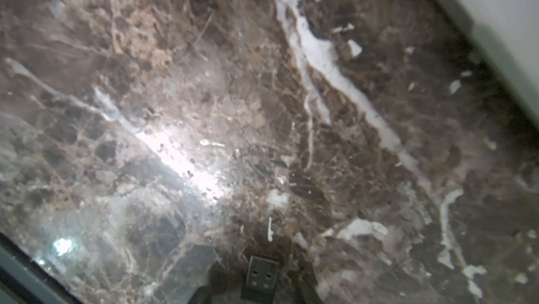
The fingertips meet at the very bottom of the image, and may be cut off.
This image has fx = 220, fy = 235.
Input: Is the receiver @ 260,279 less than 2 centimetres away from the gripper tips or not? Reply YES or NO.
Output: YES
